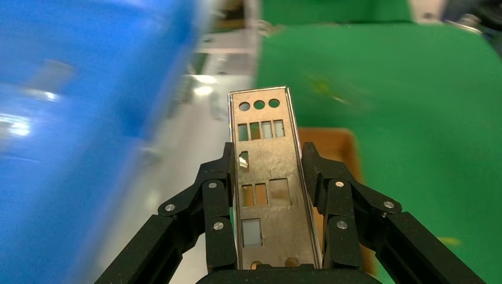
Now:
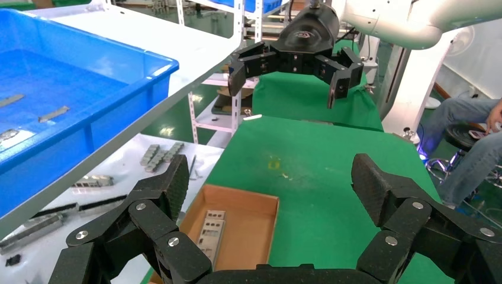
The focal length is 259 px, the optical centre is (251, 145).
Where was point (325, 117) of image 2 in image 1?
[343, 16]
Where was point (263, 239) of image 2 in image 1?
hidden
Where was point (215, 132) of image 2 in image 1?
[206, 55]
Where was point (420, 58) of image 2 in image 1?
out of view
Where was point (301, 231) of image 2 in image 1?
[379, 164]
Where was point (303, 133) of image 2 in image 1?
[341, 40]
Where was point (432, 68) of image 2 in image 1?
out of view
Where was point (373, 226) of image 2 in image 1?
[459, 143]
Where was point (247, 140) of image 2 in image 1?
[277, 61]
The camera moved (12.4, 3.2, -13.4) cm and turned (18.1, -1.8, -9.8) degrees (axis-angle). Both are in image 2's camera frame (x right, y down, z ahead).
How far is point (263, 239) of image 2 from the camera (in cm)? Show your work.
Same point in image 1: hidden, so can't triangulate
Estimated depth ~ 54.1 cm
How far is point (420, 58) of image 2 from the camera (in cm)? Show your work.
Same point in image 1: out of view, so can't triangulate
Estimated depth ~ 161.5 cm
